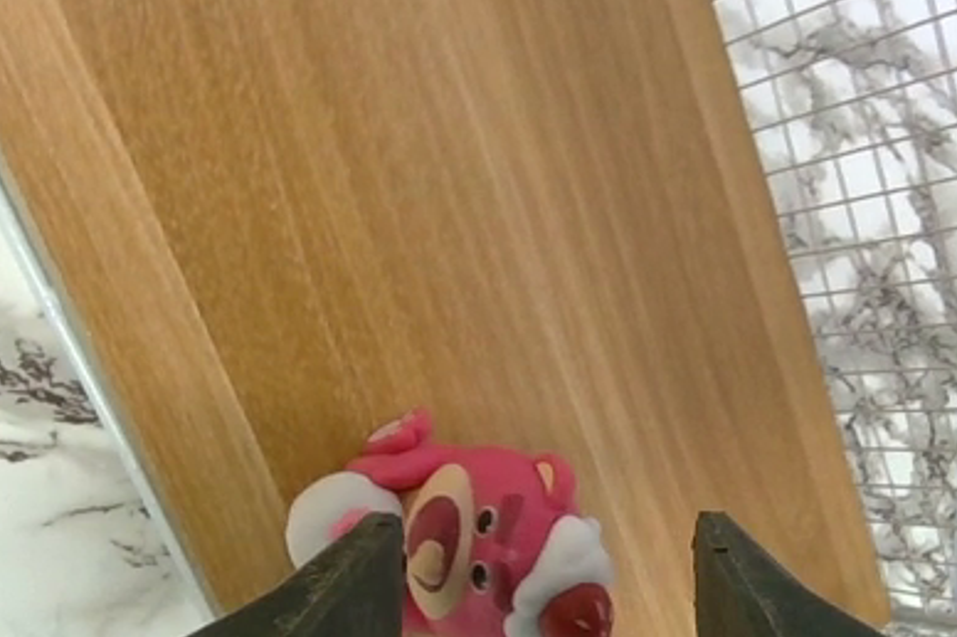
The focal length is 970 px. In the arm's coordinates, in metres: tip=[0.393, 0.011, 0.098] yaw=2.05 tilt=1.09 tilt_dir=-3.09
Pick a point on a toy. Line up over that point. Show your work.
Toy: at (506, 566)
Spot straight below the gripper: (480, 533)
Offset right in the picture ≈ 0.003 m
Offset up in the picture ≈ -0.005 m
Picture right, in the arm's axes = (cos(yaw), sin(yaw)) = (cos(2.05), sin(2.05)) = (-0.461, 0.887)
Picture up, in the arm's axes = (-sin(yaw), cos(yaw)) = (-0.887, -0.461)
Move = offset right × picture right + offset up × picture up = 0.003 × (-0.461, 0.887) + (-0.005) × (-0.887, -0.461) = (0.003, 0.005) m
Target = tip + move = (0.393, 0.011) + (0.003, 0.005) = (0.396, 0.016) m
Distance to move = √(0.003² + 0.005²) = 0.006 m
Lined up to begin with (within 0.02 m)? 0.006 < 0.02, so yes
